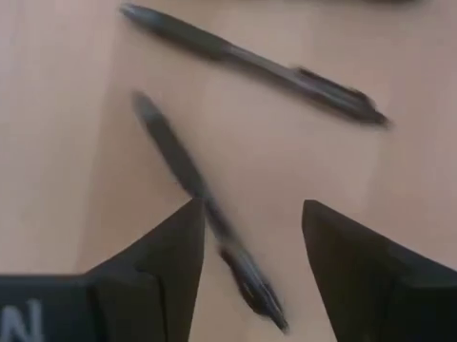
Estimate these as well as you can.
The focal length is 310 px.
lateral gap from the fingertips to the black pen at pixel [327, 93] = right 4.2cm
forward fingertip travel left to the black pen at pixel [327, 93] = 6.2cm
Camera frame vertical offset sign from the tool axis for the black pen at pixel [327, 93] = up
